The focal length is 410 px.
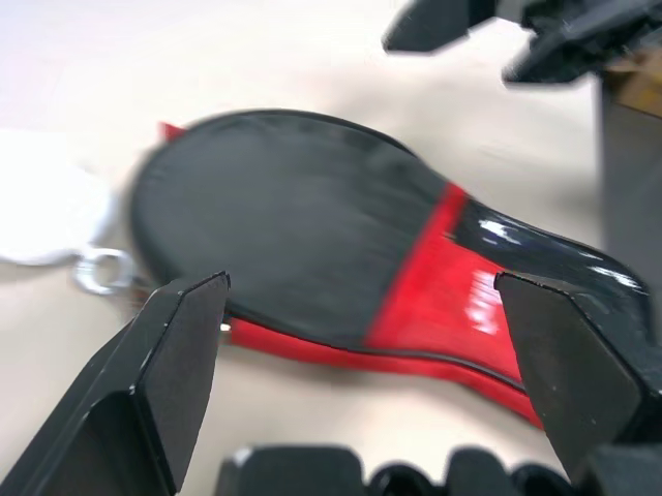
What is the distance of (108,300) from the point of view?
17.9 cm

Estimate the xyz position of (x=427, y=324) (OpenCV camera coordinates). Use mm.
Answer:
(44, 34, 186)

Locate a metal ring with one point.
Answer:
[99,271]

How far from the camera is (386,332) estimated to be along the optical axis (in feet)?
0.582

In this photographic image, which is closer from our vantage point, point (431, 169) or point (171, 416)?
point (171, 416)

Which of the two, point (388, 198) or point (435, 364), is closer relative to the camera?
point (435, 364)

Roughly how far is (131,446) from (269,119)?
24.2 centimetres

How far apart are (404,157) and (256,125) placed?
101mm

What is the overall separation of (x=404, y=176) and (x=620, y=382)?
0.689ft

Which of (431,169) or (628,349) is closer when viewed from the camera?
(628,349)

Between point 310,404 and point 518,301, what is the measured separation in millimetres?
96

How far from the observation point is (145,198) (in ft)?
0.666

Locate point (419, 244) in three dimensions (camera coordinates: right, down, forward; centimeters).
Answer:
(4.8, -0.3, 22.3)

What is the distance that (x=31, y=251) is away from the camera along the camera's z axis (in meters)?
0.184

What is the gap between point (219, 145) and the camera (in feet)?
0.797

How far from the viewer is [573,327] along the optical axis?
0.074 metres

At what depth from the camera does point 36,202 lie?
20.3 centimetres

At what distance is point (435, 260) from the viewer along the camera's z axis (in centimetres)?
21.5
